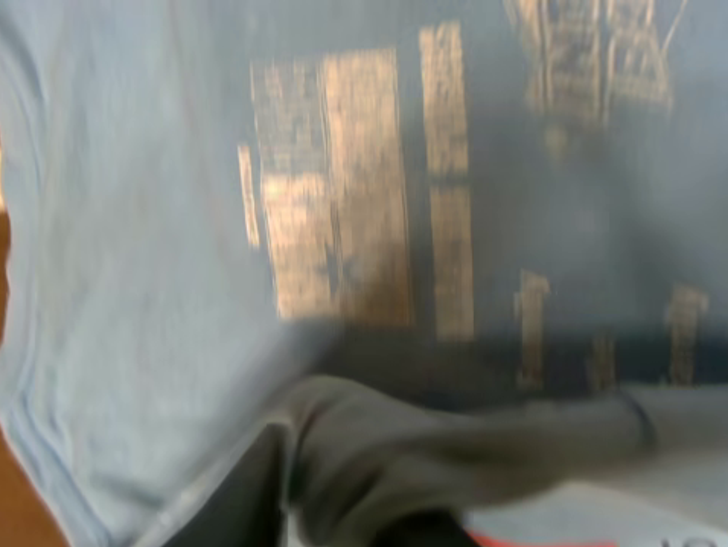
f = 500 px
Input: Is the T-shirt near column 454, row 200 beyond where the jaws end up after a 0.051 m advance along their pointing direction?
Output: Yes
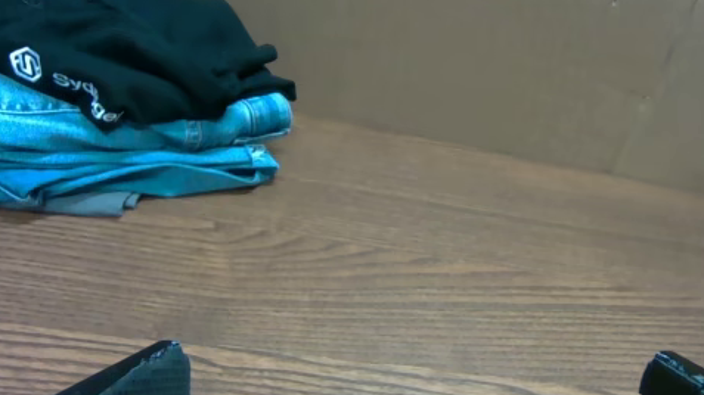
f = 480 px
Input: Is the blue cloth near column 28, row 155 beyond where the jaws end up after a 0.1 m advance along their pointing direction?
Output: Yes
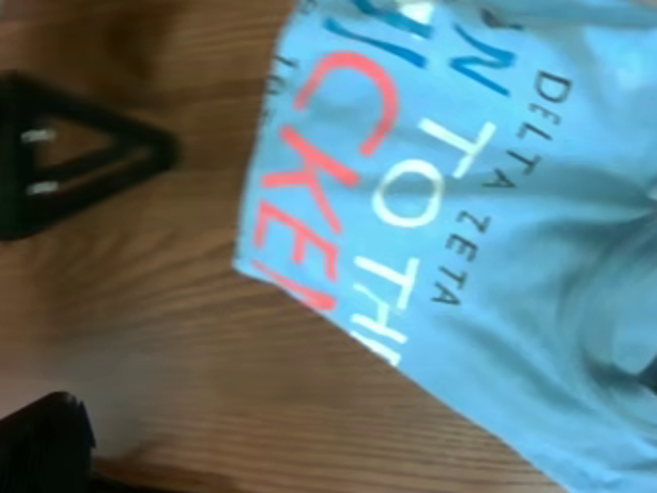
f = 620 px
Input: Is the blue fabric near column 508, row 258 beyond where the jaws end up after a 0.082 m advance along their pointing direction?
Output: Yes
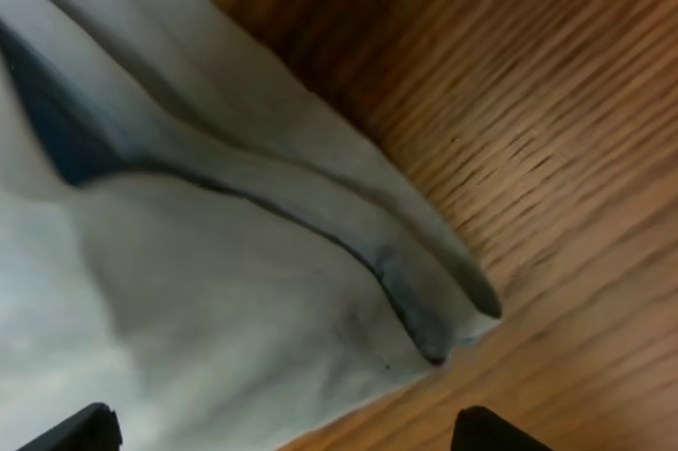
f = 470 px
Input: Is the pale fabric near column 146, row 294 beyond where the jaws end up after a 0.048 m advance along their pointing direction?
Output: No
